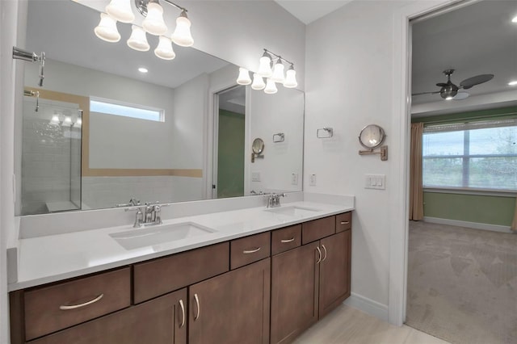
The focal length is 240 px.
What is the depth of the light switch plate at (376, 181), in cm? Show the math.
Opposite edges: (364, 182), (385, 182)
True size ≈ 17.1 cm
Size in the image = 385 - 364 = 21 px
Distance = focal length · true size / size in the image = 240 · 17.1 / 21 = 195.4 cm
